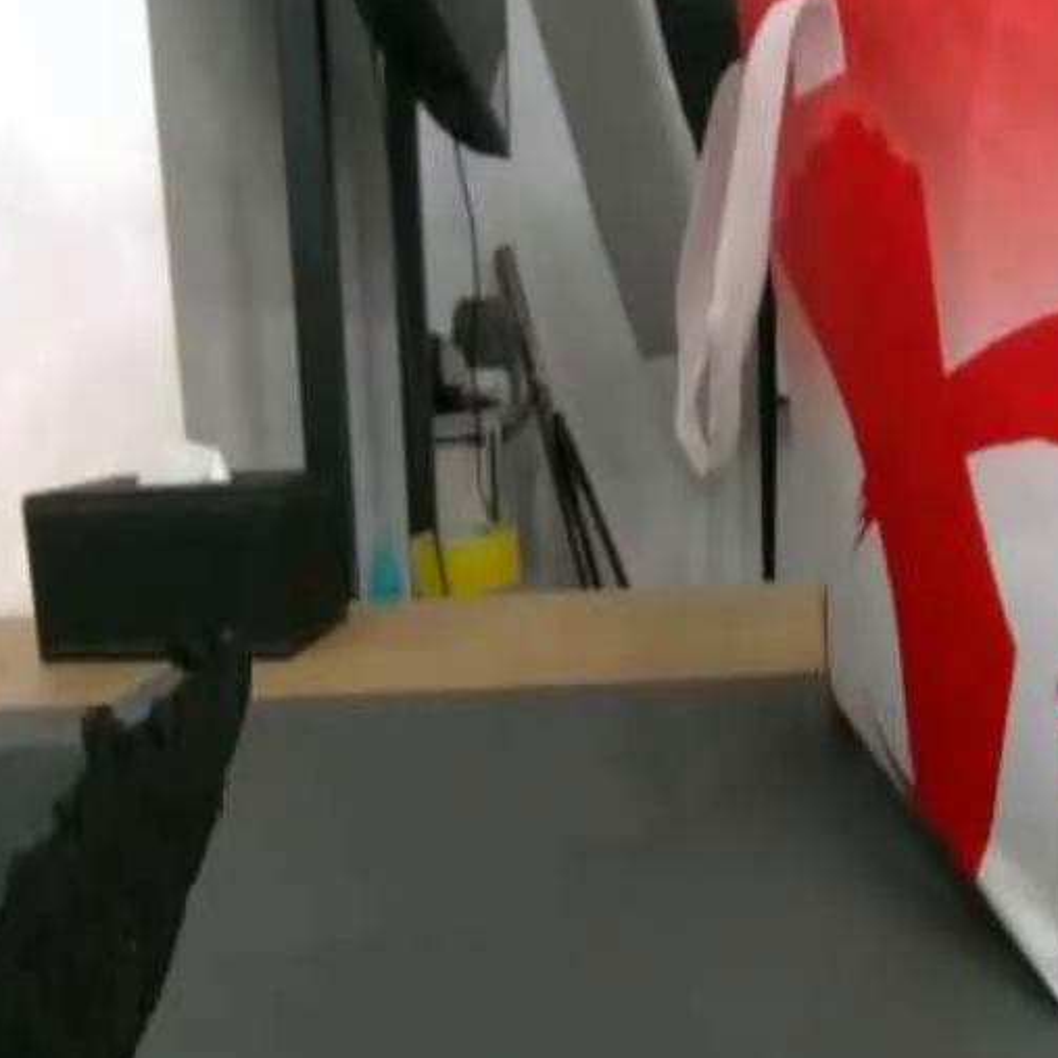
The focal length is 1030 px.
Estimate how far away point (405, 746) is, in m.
0.548
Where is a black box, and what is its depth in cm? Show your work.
Position in the image: (145, 570)
Edge pixels: (30, 568), (347, 565)
Span in the image = √((347 - 30)² + (568 - 565)²) = 317 px
Physical span ≈ 22.3 cm
Distance from the camera = focal length × physical span / span in the image = 1030 × 22.3 / 317 = 72.5 cm
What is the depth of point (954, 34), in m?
0.303
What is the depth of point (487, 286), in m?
2.780
